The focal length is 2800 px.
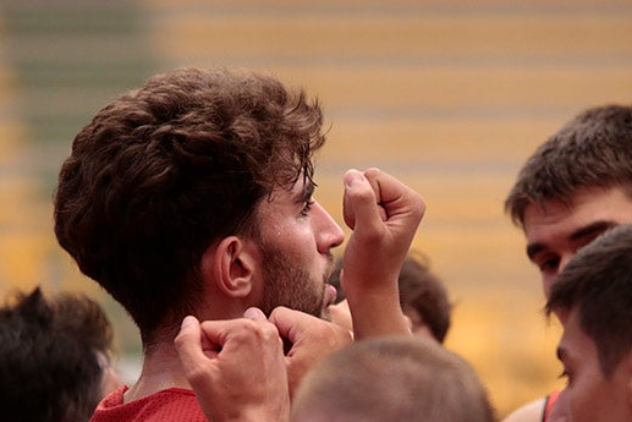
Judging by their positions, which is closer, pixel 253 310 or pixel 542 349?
pixel 253 310

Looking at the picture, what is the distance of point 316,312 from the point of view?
518 cm

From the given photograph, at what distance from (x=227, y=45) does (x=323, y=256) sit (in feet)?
49.6

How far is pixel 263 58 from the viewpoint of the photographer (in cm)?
2010

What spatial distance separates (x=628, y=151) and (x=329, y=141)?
12957mm

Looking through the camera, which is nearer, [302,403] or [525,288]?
[302,403]

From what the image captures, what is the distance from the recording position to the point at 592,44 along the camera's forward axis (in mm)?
20660

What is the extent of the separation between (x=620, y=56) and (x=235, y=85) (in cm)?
1572

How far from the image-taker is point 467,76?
20496 millimetres

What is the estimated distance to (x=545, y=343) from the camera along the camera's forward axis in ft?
59.5

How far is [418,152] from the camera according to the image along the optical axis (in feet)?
65.3

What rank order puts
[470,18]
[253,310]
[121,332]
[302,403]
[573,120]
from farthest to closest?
[470,18], [121,332], [573,120], [253,310], [302,403]

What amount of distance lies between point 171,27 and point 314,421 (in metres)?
16.9

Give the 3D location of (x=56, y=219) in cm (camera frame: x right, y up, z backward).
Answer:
(-47, -2, -508)

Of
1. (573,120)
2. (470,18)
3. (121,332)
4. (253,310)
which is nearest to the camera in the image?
(253,310)

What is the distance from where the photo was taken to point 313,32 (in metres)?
20.6

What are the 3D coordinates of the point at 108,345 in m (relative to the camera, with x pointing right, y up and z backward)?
(-0.51, -0.33, -6.91)

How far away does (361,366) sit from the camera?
359cm

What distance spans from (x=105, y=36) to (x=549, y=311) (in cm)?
1583

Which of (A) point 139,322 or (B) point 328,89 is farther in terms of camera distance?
(B) point 328,89

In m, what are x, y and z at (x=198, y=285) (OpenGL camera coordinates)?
(-0.21, -0.13, -4.91)

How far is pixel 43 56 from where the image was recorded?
65.3 ft

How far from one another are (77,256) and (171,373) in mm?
339
